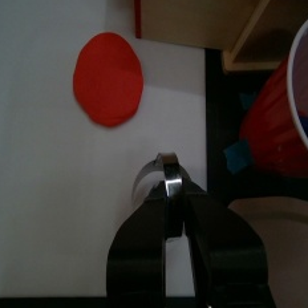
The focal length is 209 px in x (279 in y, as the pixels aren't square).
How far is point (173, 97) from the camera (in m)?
0.25
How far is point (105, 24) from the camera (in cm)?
25.5
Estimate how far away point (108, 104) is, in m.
0.23
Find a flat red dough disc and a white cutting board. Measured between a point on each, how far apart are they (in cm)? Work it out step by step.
Flat red dough disc: at (108, 79), depth ≈ 22.8 cm
White cutting board: at (60, 182), depth ≈ 21.9 cm
Gap across the image ≈ 9.8 cm
Depth gap = 22.8 − 21.9 = 0.9 cm
Straight-line distance = √(gap across the image² + depth gap²) = √(9.8² + 0.9²) = 9.8 cm
